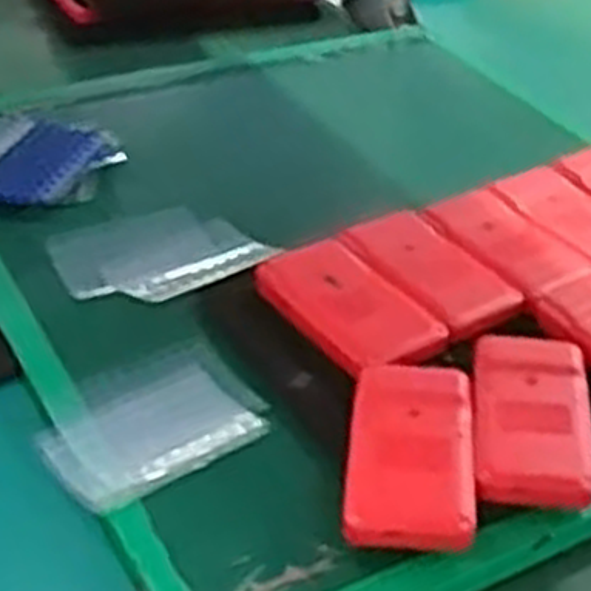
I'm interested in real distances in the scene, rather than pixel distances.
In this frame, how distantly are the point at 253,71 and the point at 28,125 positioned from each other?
239 mm

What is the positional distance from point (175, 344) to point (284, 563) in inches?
6.67

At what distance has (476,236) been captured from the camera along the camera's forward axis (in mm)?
790

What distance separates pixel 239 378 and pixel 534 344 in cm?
17.0

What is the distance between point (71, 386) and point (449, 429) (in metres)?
0.213

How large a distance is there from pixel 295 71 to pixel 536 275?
43.2 centimetres

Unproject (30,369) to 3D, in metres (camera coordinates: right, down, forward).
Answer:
(-0.148, 0.040, 0.710)

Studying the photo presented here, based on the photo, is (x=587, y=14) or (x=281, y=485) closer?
(x=281, y=485)

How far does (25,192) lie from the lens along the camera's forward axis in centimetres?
86.4

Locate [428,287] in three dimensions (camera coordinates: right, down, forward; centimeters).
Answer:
(8.3, -0.5, 75.6)

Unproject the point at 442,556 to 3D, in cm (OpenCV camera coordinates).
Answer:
(7.1, 12.5, 59.3)

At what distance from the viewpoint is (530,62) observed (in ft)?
4.505

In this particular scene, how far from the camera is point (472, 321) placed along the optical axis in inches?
29.04

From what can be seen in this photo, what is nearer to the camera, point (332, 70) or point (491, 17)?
point (332, 70)

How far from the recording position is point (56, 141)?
93.0 centimetres

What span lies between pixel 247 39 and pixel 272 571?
689 millimetres

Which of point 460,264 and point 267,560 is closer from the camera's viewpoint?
point 267,560

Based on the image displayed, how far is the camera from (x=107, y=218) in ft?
2.828

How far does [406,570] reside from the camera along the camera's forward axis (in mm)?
588

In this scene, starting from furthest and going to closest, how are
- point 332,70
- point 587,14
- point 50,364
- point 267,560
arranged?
point 587,14 > point 332,70 > point 50,364 > point 267,560

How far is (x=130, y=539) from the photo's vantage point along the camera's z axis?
1.987 ft

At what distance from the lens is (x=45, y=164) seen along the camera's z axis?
89.1 cm

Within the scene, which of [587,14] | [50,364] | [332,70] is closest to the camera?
[50,364]
